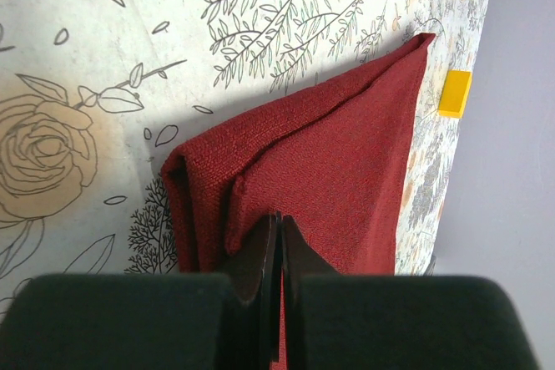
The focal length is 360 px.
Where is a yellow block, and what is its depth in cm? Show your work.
Pixel: (457, 83)
Opposite edges: (449, 116), (461, 71)
Apparent size = √((461 - 449)² + (116 - 71)²) = 47 px
Real size ≈ 5.4 cm
Distance from the camera = focal length × real size / apparent size = 360 × 5.4 / 47 = 41.4 cm
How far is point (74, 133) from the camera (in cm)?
7.8
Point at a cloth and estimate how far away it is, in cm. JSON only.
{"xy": [305, 159], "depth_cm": 15.3}
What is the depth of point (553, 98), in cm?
61.7
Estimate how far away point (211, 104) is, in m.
0.112
